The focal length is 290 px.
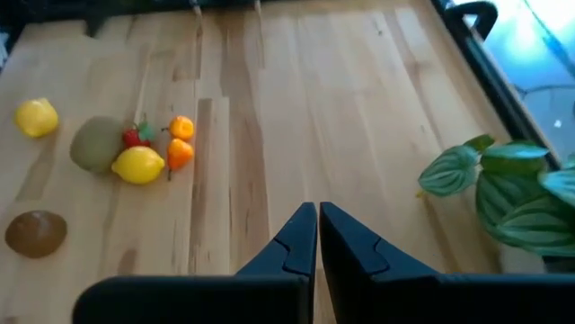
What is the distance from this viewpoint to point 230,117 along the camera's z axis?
399 mm

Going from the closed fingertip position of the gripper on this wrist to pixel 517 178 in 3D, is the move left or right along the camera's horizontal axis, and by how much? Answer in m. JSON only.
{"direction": "right", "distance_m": 0.188}

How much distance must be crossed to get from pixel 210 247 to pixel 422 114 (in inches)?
12.54

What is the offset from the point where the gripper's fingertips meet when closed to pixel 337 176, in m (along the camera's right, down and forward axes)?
(0.043, 0.000, 0.241)

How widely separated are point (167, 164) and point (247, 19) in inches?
11.82

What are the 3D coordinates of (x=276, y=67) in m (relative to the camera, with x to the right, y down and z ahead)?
(-0.026, -0.145, 0.446)

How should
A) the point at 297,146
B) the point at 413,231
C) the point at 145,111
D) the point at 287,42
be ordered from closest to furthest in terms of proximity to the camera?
the point at 413,231
the point at 297,146
the point at 145,111
the point at 287,42

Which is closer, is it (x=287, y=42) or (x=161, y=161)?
(x=161, y=161)

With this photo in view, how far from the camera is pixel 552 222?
0.207m

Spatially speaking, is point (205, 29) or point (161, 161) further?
point (205, 29)

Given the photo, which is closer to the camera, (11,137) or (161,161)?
(161,161)

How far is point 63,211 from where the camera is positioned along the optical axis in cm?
33.4

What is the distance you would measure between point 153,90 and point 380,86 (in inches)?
13.14

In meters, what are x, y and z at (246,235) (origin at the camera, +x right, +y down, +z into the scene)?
(-0.051, 0.080, 0.317)

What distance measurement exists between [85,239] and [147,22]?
1.255 ft

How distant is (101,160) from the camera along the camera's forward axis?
0.334 metres

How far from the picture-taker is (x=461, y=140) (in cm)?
37.2

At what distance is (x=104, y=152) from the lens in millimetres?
335

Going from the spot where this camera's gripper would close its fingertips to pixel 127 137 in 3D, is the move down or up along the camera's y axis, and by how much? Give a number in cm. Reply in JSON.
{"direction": "up", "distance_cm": 4.8}

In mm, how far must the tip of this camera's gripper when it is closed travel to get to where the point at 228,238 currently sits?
231

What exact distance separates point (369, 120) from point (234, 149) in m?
0.184

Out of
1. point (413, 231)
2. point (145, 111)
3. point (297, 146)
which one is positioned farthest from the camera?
point (145, 111)

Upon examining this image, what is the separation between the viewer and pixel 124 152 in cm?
33.4

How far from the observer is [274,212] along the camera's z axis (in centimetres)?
32.9

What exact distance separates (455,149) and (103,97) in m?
0.465

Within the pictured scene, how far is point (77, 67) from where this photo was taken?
1.494ft

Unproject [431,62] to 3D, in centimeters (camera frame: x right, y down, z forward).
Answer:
(21.3, -15.2, 44.3)
